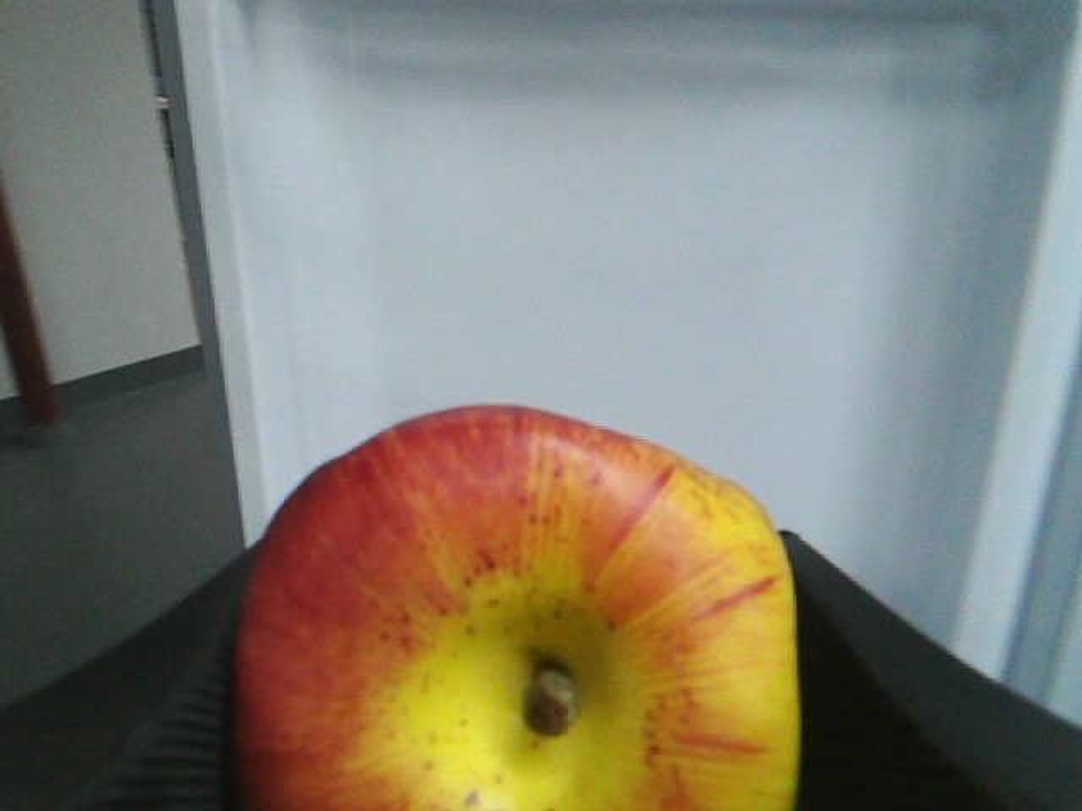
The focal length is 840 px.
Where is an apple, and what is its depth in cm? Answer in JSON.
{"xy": [513, 609], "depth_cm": 8.3}
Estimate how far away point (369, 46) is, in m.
0.325
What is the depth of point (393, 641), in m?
0.083
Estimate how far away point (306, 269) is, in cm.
34.6
